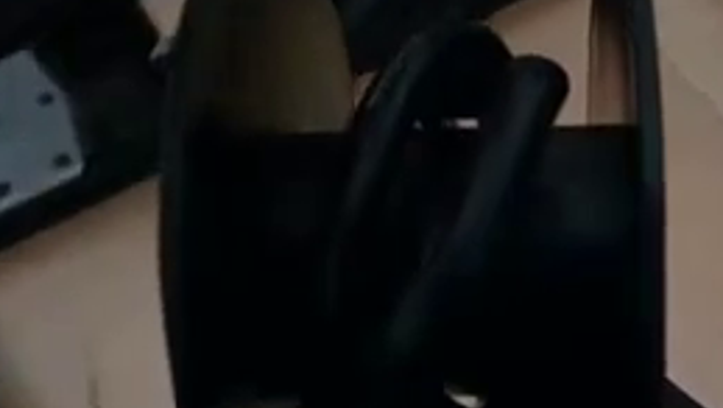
Let me check the distance from the black spool at 425,266 to pixel 62,51. Use inches. Number only.
14.7
Let me check the distance from pixel 450,48 to pixel 20,303. Use inches. Number only.
15.5
Let me check the distance from pixel 135,381 to pixel 517,169. Use inches. Number only.
13.3
Let me check the distance from pixel 132,71 to pixel 40,60. Use inches. Number only.
1.5
What's the depth of pixel 40,60 in this frame in inches? Number only.
17.5
Compare the depth of pixel 20,303 and the black spool at 425,266; which is closer to the camera?
black spool at 425,266
